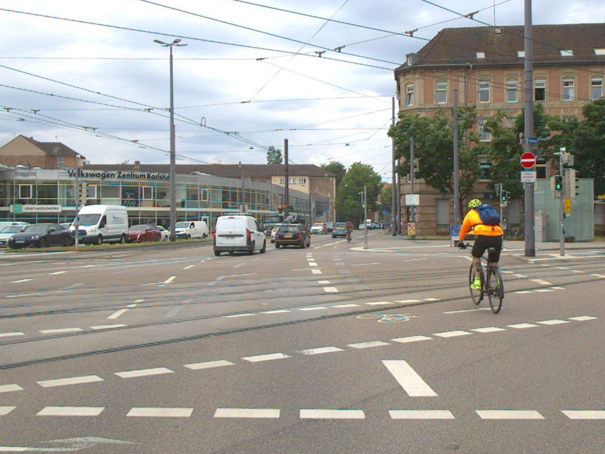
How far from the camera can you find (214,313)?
1174cm

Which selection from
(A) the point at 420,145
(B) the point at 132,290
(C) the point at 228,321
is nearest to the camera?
(C) the point at 228,321

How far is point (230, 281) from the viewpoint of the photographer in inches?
724

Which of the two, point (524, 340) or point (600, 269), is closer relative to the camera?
point (524, 340)

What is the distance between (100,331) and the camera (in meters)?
10.0

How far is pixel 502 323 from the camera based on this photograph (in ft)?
34.8

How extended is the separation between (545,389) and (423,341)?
2.46 meters

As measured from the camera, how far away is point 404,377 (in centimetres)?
714

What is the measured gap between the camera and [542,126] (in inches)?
2465

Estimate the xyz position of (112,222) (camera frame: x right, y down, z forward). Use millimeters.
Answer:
(-12774, -321, 52166)

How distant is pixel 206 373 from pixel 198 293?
8.11m

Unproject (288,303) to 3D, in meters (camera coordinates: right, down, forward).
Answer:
(-0.23, 1.25, 13.08)

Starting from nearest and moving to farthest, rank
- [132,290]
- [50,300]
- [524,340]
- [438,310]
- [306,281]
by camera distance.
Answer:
[524,340]
[438,310]
[50,300]
[132,290]
[306,281]

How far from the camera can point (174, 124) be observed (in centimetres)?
5724

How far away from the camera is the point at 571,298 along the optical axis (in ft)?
45.0

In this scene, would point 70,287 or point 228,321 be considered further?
point 70,287

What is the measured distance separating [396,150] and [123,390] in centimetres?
5733

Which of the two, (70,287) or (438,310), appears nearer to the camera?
(438,310)

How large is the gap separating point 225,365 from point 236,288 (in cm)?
854

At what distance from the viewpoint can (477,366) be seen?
301 inches

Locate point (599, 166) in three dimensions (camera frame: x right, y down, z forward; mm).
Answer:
(25076, -4881, 63185)

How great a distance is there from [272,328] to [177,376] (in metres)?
2.86

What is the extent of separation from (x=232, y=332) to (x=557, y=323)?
15.1 feet
